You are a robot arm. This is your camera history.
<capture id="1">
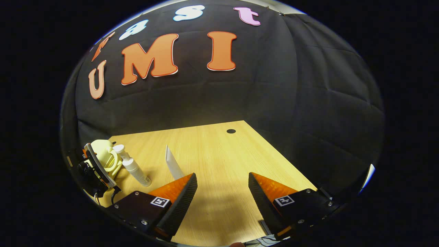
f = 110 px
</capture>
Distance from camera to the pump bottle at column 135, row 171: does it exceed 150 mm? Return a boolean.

true

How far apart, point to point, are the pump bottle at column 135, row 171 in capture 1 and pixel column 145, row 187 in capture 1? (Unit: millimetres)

about 89 mm

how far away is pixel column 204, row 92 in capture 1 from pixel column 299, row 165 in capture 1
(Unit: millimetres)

about 854 mm

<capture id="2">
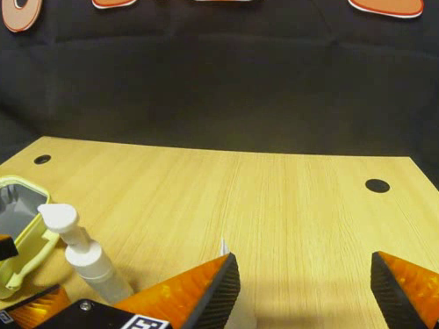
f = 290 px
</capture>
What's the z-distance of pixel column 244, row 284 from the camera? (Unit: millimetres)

about 344 mm

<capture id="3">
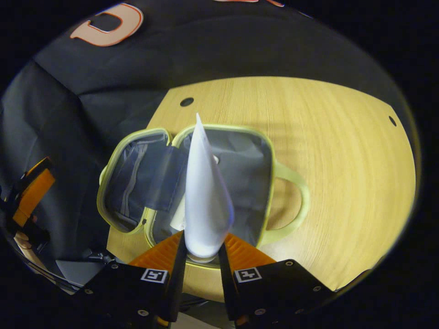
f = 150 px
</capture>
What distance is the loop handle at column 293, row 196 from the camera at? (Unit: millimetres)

about 271 mm

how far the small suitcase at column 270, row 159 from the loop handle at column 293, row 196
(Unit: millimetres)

about 106 mm

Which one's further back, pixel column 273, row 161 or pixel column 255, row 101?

pixel column 255, row 101

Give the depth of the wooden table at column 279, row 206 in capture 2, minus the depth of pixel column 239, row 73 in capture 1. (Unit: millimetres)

-80 mm

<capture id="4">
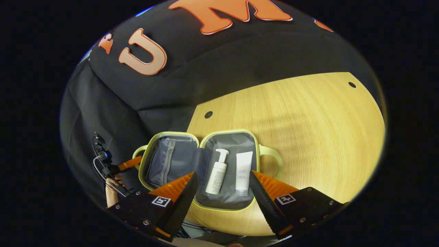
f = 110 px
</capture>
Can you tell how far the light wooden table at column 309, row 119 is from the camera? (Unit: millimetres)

about 304 mm

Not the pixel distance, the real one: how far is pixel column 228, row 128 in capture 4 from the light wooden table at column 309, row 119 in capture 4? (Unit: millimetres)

about 343 mm

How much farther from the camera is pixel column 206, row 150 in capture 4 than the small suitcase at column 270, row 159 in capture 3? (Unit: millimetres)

147 mm

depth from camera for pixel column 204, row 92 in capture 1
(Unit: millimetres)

about 578 mm

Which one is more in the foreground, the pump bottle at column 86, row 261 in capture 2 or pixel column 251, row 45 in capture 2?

the pump bottle at column 86, row 261 in capture 2

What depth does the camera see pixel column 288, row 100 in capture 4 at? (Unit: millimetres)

about 397 mm

